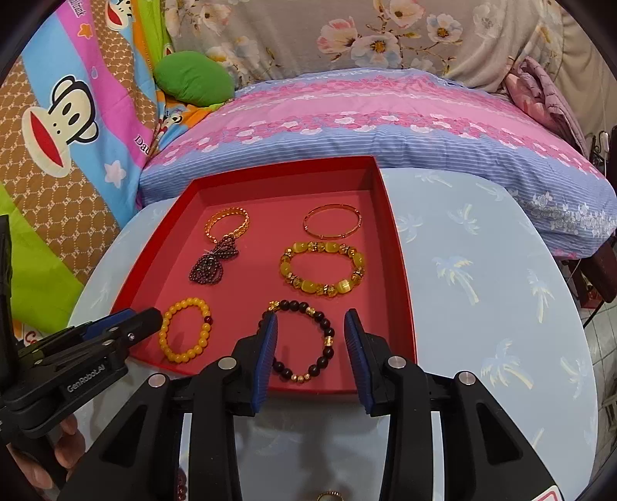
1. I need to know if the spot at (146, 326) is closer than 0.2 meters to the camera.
Yes.
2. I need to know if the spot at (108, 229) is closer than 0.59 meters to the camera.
Yes.
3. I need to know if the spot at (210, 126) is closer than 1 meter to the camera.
Yes.
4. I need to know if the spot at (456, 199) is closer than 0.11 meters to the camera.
No.
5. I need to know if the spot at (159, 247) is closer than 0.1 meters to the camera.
No.
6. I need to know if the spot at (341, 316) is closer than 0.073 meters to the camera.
No.
